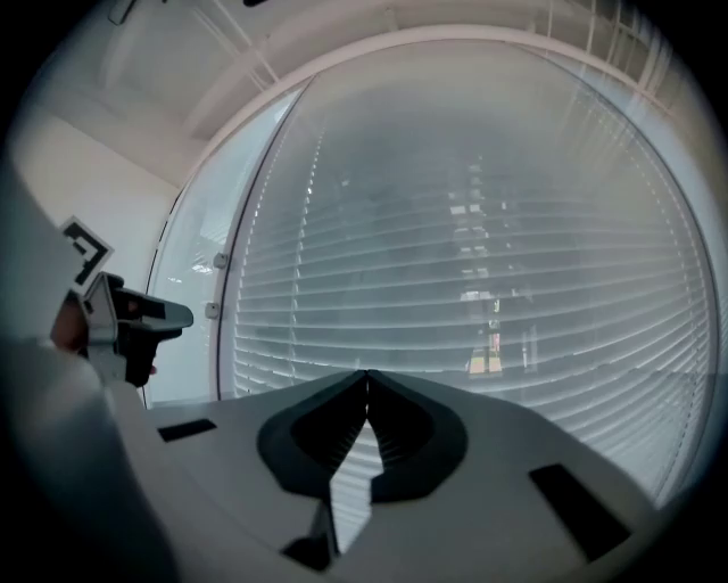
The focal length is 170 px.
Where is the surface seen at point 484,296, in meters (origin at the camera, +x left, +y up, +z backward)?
(-0.128, -0.008, -0.163)

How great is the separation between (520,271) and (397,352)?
16.7cm

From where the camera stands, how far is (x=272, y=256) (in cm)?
28.1

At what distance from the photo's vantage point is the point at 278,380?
0.739 feet

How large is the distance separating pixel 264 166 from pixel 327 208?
0.294m

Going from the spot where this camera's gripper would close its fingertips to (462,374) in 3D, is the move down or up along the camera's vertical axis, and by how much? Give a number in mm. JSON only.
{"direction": "down", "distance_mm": 36}

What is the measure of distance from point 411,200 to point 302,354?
0.846ft

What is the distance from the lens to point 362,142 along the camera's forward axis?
0.275 meters

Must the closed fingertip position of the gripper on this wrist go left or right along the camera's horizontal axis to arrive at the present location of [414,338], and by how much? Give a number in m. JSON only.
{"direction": "right", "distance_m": 0.061}

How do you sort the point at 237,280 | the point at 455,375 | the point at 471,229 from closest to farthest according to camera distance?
the point at 455,375 → the point at 471,229 → the point at 237,280

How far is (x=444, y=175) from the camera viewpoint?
0.206 meters

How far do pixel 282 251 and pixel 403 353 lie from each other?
0.247 m

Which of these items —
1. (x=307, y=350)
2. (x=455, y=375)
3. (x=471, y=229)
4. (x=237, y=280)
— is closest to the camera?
(x=455, y=375)

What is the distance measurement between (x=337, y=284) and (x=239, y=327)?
8.66 inches

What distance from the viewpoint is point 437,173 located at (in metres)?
0.210

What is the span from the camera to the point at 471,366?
0.153 meters

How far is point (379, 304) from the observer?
0.656 ft

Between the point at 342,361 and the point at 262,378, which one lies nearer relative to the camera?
the point at 342,361

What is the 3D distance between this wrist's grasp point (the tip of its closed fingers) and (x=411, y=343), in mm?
93

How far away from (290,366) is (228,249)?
10.28 inches

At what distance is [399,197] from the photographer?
0.221m

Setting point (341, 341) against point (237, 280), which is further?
point (237, 280)

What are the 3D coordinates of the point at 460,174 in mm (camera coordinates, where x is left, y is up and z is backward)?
(-134, 161, -198)

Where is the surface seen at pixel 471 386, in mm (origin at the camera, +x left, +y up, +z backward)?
(-111, -102, -148)

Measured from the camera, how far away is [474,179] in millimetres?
190

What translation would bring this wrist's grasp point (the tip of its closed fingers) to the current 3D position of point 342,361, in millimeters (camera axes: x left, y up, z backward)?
(20, -36, -93)

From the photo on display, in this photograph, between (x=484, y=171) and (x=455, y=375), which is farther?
(x=484, y=171)
